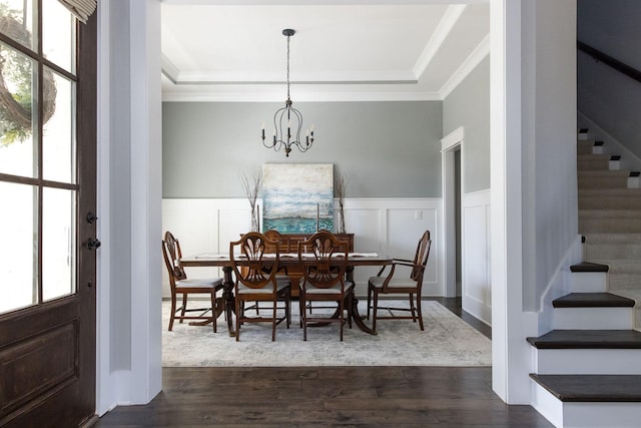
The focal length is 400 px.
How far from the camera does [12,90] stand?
167 centimetres

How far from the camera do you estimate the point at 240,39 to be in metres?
4.59

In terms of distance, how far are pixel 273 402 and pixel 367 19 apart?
143 inches

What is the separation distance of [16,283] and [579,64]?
5098mm

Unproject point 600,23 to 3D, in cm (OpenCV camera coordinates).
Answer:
(283, -193, 409)

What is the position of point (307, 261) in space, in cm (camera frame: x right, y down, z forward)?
(-12, 44, 374)

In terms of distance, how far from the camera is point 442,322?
172 inches

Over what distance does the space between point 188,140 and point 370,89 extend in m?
2.81

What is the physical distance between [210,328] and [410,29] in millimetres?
3786

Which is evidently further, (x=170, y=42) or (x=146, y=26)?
(x=170, y=42)

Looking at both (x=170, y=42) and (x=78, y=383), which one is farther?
(x=170, y=42)

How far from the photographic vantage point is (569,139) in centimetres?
246

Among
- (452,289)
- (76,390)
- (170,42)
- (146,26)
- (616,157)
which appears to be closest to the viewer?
(76,390)

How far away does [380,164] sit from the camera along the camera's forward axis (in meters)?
6.09

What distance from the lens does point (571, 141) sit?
96.9 inches

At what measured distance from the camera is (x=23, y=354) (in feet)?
5.57

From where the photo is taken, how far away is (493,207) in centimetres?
256

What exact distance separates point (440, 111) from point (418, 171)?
0.97 metres

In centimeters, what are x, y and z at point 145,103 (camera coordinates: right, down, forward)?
(-104, -66, 241)

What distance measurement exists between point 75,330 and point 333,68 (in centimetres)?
453

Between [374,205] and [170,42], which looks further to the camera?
[374,205]

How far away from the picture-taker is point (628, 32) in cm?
383

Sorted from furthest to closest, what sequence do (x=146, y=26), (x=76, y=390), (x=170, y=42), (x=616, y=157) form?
1. (x=170, y=42)
2. (x=616, y=157)
3. (x=146, y=26)
4. (x=76, y=390)
